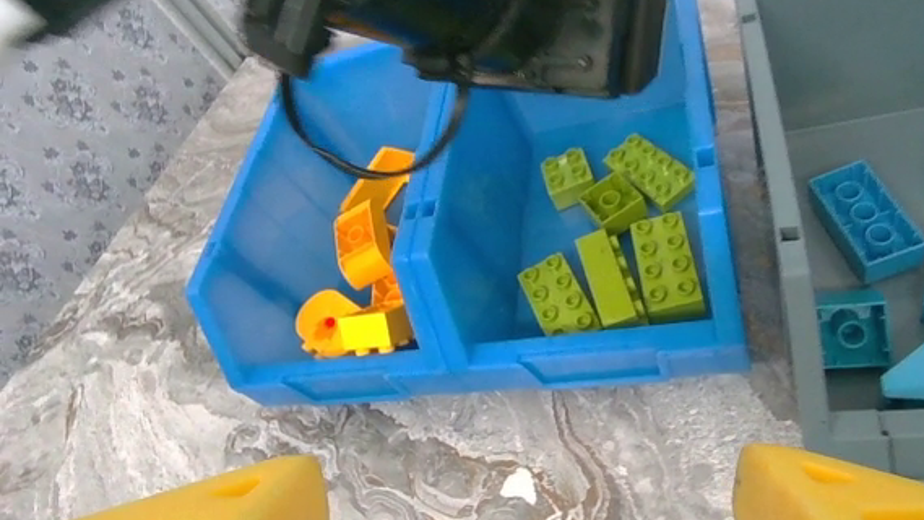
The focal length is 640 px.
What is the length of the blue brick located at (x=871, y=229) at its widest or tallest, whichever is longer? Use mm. around 68 mm
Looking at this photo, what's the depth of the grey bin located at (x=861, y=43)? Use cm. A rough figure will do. around 36 cm
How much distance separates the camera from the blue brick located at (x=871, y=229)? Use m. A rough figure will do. around 0.33 m
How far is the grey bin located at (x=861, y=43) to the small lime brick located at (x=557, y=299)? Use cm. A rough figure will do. around 23 cm
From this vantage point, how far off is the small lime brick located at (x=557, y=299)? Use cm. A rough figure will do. around 38 cm
